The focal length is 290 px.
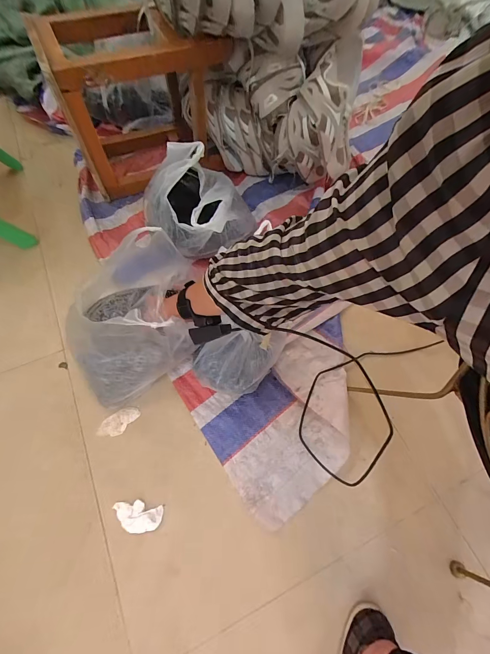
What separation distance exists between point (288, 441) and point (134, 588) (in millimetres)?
363

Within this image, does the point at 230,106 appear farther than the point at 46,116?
No

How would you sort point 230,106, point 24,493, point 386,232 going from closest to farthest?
point 386,232 < point 24,493 < point 230,106

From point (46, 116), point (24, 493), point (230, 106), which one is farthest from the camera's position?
point (46, 116)

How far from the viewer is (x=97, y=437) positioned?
0.59 m

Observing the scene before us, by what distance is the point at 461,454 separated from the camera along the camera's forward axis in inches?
23.25

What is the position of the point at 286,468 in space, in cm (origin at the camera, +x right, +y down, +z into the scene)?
(8.3, 28.1, 58.1)

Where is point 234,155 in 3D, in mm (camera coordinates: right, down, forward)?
(-30, -495, 841)

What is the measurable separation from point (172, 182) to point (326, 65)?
423mm

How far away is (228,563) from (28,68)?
61.78 inches

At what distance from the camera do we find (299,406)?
0.63 meters

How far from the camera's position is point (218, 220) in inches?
21.90

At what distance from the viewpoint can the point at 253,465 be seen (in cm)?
58.1

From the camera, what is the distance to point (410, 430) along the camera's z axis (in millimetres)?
596

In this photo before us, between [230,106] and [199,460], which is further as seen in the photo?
[230,106]

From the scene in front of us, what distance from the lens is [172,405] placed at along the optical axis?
2.055ft

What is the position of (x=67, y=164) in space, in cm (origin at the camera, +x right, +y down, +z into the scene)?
(-57.6, -52.7, 94.5)

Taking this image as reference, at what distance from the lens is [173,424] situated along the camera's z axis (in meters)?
0.61

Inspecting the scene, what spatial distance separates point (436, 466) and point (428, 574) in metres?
0.18

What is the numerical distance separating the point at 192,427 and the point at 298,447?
223mm

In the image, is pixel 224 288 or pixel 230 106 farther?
pixel 230 106

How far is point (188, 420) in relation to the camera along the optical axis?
2.016ft

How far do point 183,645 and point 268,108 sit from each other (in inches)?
42.40
